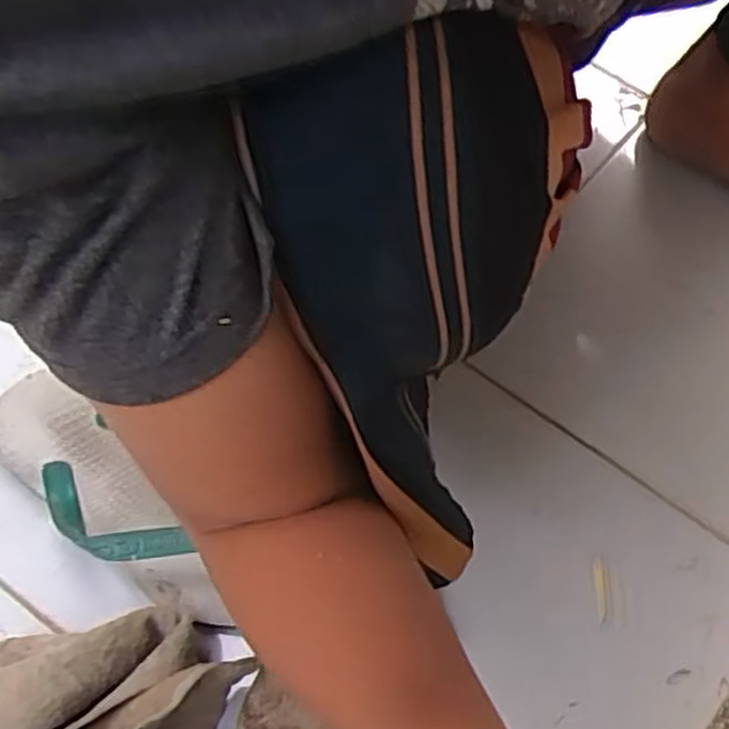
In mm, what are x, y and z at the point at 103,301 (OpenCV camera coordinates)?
(-66, -13, 239)

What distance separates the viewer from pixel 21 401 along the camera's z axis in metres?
0.589

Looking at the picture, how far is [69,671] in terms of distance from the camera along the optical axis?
44.5 cm

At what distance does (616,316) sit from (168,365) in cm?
43.8

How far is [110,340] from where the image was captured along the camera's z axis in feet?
0.810

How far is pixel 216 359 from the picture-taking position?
0.251 m

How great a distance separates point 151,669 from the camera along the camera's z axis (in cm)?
45.2

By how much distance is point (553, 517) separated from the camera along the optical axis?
0.513 m

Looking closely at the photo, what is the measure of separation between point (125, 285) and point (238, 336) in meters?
0.032

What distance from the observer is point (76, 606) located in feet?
1.711

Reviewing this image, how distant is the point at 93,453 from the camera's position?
561 millimetres

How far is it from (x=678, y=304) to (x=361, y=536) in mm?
396

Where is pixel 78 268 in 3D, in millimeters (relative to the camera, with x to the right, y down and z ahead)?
(-70, -21, 234)

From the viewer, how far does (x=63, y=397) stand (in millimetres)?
582

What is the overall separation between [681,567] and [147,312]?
38.6 centimetres

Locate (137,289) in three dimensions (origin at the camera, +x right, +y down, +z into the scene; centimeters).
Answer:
(-5.7, -1.7, 23.7)
